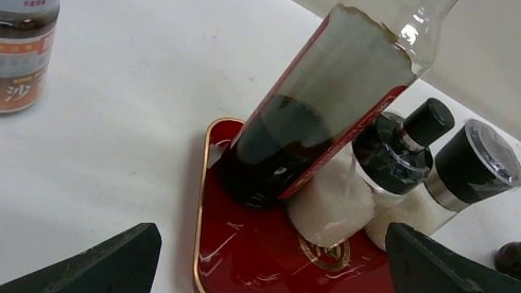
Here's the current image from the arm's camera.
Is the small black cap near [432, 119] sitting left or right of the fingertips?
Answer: right
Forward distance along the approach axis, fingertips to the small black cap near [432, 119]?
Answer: about 11.5 cm
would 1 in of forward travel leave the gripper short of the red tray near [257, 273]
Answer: yes
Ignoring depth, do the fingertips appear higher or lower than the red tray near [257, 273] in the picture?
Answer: higher
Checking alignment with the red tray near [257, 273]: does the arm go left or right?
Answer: left
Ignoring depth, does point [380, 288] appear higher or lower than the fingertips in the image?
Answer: lower
